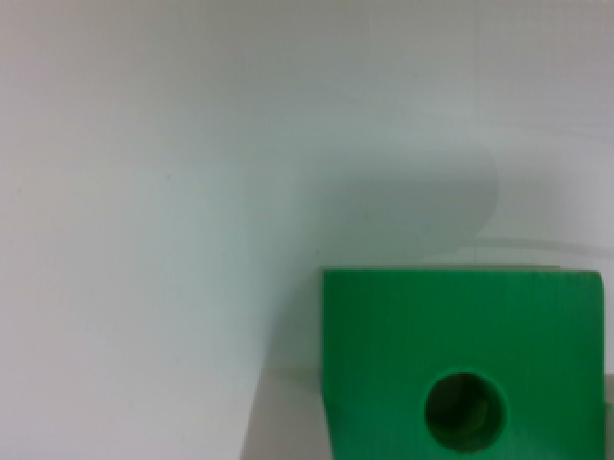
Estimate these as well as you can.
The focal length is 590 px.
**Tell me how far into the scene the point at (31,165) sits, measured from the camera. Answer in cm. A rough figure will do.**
15 centimeters

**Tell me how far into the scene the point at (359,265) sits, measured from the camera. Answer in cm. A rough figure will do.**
15 centimeters

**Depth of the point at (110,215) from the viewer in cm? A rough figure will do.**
15 centimeters

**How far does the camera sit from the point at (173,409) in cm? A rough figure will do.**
15 centimeters

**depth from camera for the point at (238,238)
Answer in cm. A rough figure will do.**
15 centimeters

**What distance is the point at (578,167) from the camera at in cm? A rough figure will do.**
16 centimeters

